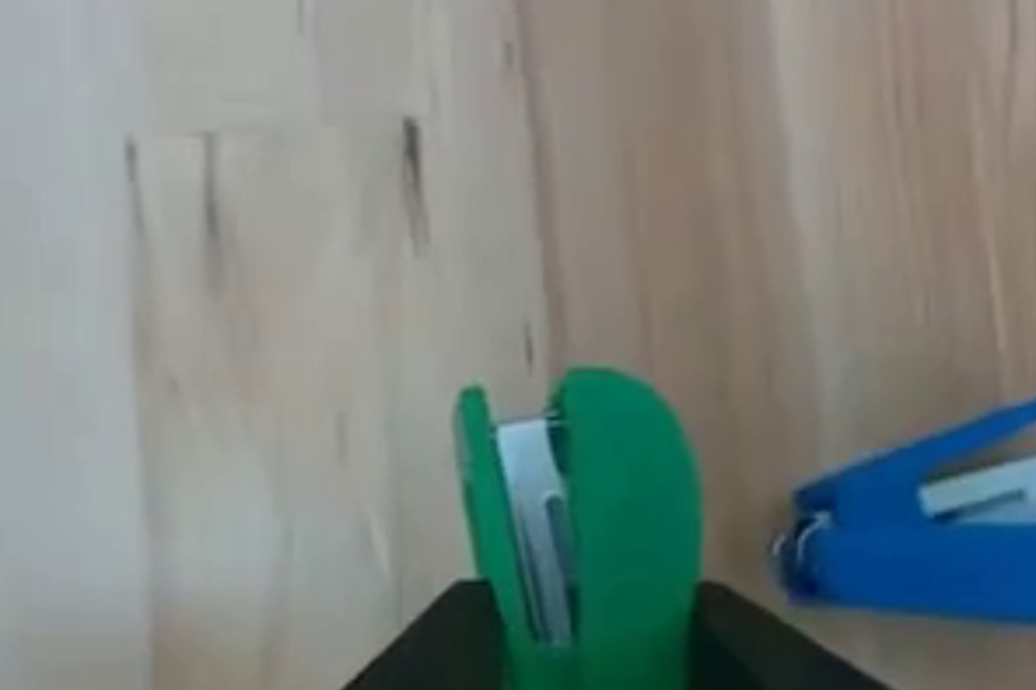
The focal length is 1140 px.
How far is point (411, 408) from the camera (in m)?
0.147
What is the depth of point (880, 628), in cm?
14.6
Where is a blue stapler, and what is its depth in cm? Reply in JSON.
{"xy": [981, 544], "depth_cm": 13.1}
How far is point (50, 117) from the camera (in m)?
0.149
